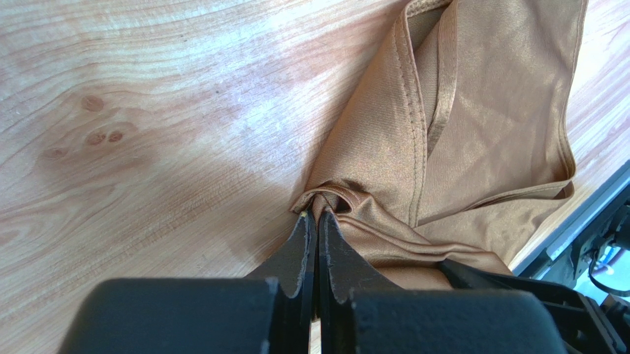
[INFO] distant one of the napkin at pixel (458, 132), the point at (459, 41): the napkin at pixel (458, 132)
[INFO] which nearer the point at (589, 276) or the point at (296, 227): the point at (296, 227)
[INFO] nearer to lens (the point at (210, 62) / the point at (593, 231)): the point at (210, 62)
[INFO] which farther the point at (259, 88) or the point at (607, 336): the point at (607, 336)
[INFO] distance from the napkin at pixel (458, 132) to the point at (210, 62): 15 cm
